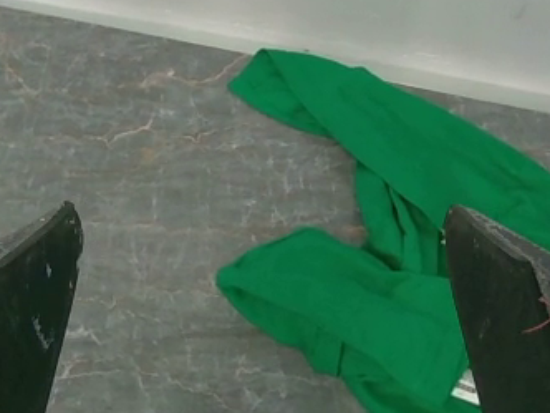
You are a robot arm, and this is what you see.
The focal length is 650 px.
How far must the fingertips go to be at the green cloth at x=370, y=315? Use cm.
I estimate 31.8 cm.
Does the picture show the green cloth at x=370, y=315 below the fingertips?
Yes.
